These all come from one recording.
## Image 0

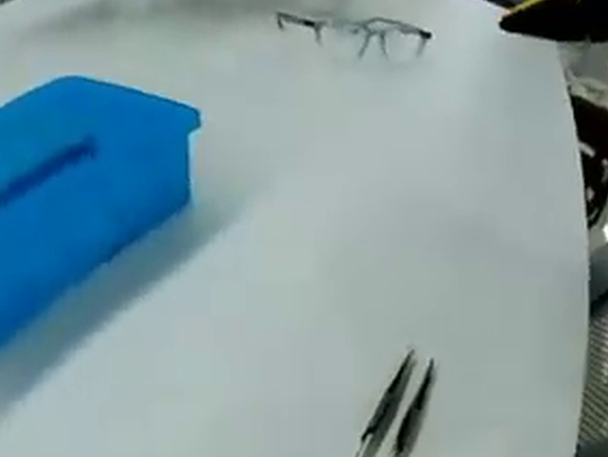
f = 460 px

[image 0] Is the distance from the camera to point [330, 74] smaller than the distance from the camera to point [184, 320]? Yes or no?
no
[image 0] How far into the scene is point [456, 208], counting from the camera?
275 mm, roughly.
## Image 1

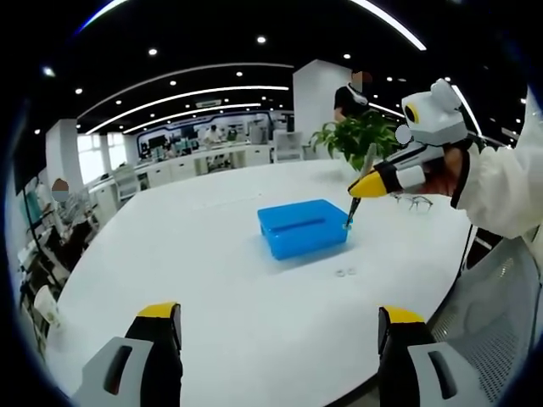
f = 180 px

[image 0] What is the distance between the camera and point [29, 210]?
Looks like 151 mm.
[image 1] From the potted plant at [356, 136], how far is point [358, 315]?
I get 632 mm.
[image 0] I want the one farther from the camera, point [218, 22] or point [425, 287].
My answer is point [218, 22].
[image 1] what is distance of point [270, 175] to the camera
Estimated at 859 mm.
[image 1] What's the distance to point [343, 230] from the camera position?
It's about 333 mm away.
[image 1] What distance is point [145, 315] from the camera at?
Roughly 64 mm.
